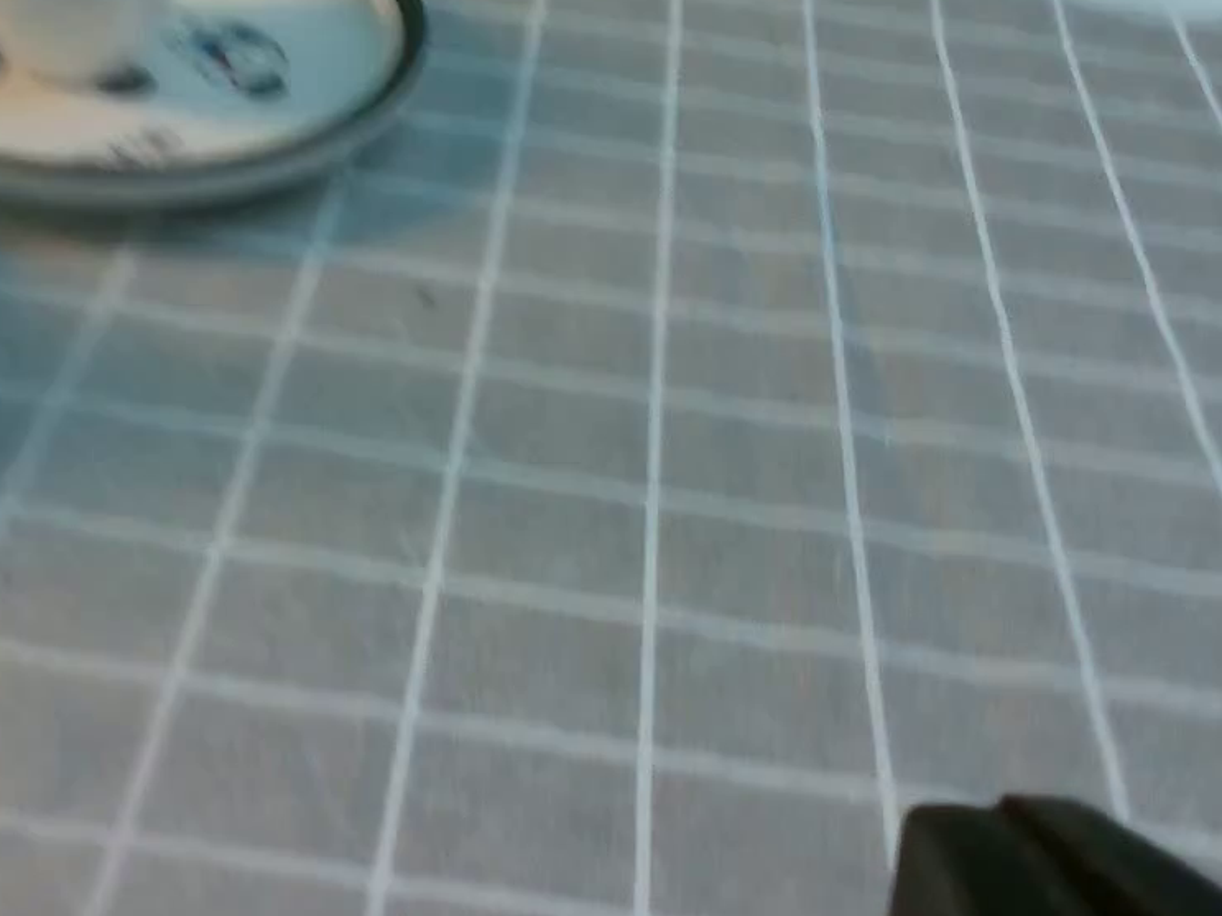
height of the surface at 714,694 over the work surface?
It's 0 mm up.

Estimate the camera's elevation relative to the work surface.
It's 241 mm up.

